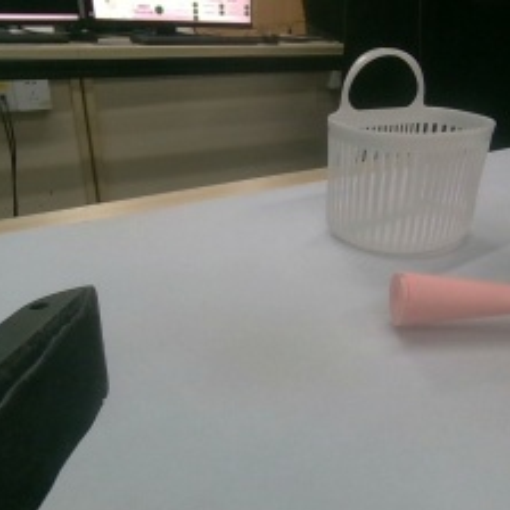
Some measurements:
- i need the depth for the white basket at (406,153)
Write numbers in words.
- thirty-four centimetres
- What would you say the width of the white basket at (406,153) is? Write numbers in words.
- twelve centimetres
